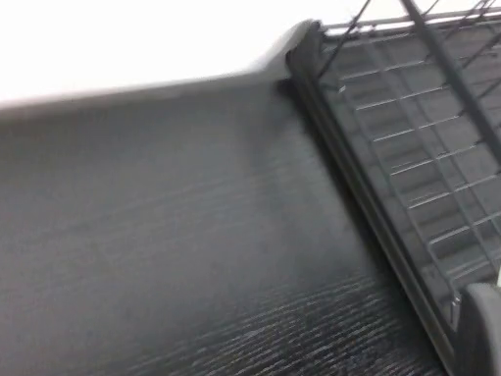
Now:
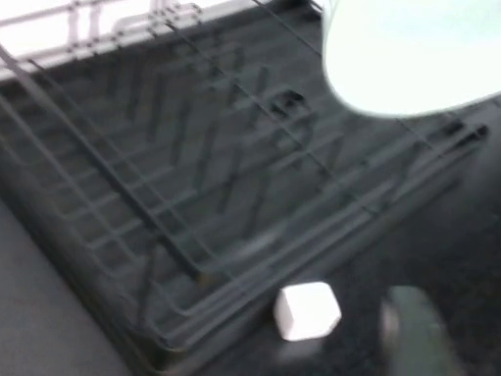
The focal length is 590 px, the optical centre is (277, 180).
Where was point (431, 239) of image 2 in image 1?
out of view
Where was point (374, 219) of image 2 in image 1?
out of view
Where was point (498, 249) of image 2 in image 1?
out of view
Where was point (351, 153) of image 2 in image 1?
out of view
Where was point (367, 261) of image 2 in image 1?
out of view
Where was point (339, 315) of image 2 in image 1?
out of view
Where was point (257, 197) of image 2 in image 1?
out of view
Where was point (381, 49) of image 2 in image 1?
out of view
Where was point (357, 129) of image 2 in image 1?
out of view
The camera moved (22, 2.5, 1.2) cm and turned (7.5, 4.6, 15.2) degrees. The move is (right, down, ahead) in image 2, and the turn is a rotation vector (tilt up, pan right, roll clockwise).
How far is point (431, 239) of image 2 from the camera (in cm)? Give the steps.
Match in image 1: out of view, so can't triangulate
Estimated depth ≈ 54.8 cm
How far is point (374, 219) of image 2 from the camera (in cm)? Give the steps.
Match in image 1: out of view, so can't triangulate
Estimated depth ≈ 52.9 cm
